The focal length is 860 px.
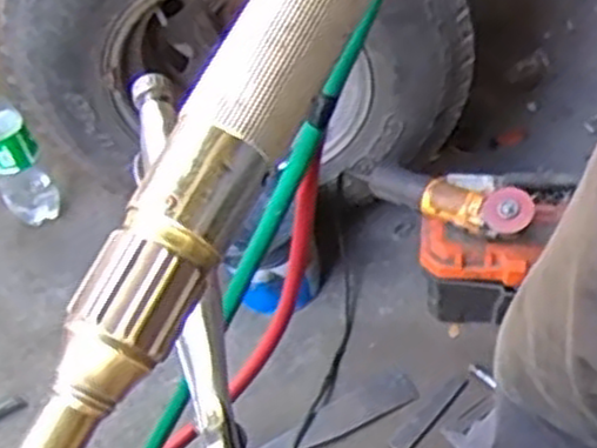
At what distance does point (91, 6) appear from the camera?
1.26 meters

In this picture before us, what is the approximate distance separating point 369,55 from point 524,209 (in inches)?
14.51

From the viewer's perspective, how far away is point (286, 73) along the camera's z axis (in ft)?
0.70

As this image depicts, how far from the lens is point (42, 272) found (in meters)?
1.67

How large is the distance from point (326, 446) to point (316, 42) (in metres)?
1.21

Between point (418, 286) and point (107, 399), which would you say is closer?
point (107, 399)

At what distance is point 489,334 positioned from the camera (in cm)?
146.7

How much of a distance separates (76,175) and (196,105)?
157.6cm

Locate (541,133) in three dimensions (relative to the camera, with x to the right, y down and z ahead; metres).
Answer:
(0.517, -0.192, 1.817)

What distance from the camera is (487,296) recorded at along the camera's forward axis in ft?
4.72

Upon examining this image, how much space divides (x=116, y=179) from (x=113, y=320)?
1.41m

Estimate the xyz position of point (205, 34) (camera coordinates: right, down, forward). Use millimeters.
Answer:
(-161, -328, 1530)

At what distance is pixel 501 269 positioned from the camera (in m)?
1.35

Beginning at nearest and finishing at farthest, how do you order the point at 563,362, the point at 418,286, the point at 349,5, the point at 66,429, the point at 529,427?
the point at 66,429
the point at 349,5
the point at 563,362
the point at 529,427
the point at 418,286

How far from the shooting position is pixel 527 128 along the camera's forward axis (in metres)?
1.83

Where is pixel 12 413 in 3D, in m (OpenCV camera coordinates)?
(-0.481, 0.320, 1.459)

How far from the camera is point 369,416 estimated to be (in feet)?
4.56

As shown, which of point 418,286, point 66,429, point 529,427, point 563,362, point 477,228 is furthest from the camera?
point 418,286

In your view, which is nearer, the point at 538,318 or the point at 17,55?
the point at 538,318

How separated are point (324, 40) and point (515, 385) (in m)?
0.67

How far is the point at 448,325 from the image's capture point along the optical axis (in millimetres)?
1489

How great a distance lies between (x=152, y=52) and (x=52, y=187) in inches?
15.79

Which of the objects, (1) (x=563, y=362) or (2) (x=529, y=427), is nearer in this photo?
(1) (x=563, y=362)
